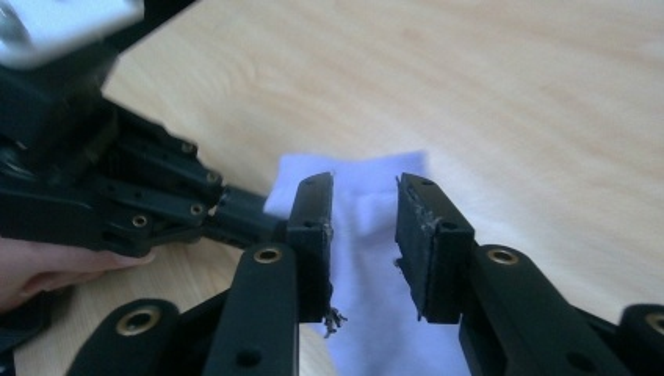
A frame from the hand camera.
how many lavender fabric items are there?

just one

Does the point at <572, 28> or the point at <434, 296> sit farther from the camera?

the point at <572, 28>

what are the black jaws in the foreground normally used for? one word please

gripping

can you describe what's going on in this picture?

a black gripper with two worn jaws is held open over a soft lavender fabric item on a light wood-look surface. another black gripper reaches in from the left next to the fabric, and part of a person's hand is visible at the left edge.

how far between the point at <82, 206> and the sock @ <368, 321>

about 131 mm

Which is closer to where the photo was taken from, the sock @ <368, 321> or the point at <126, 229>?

the point at <126, 229>

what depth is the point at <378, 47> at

about 280 mm

